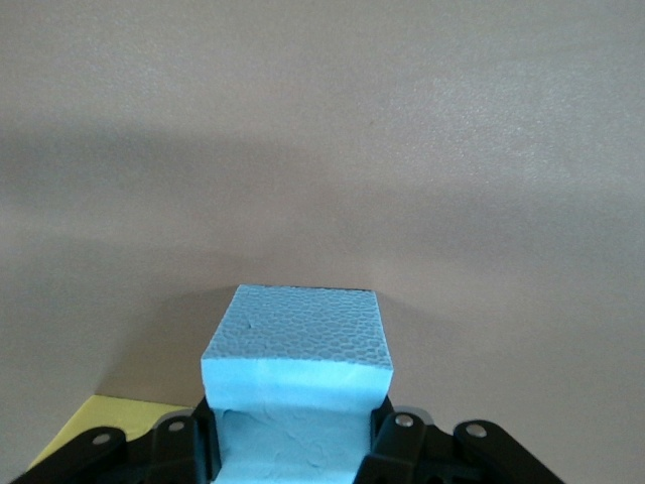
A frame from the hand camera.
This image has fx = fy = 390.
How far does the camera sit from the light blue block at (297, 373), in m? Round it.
0.12 m
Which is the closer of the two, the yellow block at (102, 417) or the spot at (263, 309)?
the spot at (263, 309)
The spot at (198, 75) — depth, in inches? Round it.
6 in
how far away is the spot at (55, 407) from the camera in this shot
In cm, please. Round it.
18 cm
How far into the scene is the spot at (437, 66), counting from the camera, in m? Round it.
0.15 m
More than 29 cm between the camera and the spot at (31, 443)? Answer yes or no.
no
